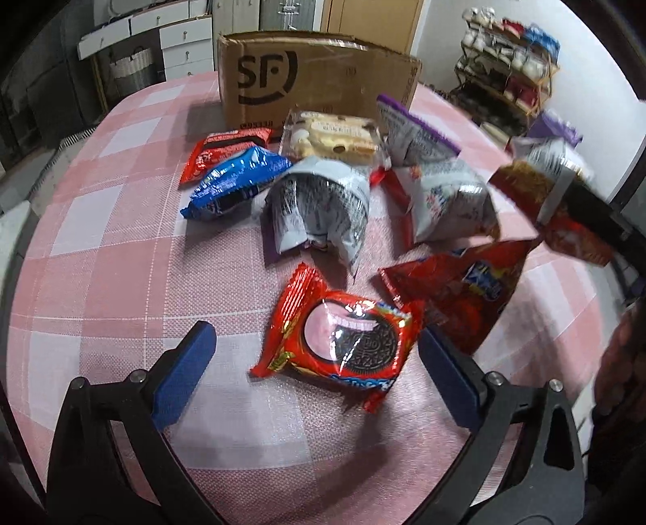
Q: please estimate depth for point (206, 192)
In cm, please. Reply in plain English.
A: Point (206, 192) sits 14.3 centimeters from the camera.
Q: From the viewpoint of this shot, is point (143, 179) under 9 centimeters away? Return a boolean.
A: False
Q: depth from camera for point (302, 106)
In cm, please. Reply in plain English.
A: Relative to the camera, point (302, 106) sits at a depth of 25.1 centimeters.
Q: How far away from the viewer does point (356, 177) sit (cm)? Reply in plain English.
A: The depth of point (356, 177) is 17.1 centimeters.
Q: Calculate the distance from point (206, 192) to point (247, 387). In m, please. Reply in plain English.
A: Between point (206, 192) and point (247, 387), the distance is 0.126 meters.
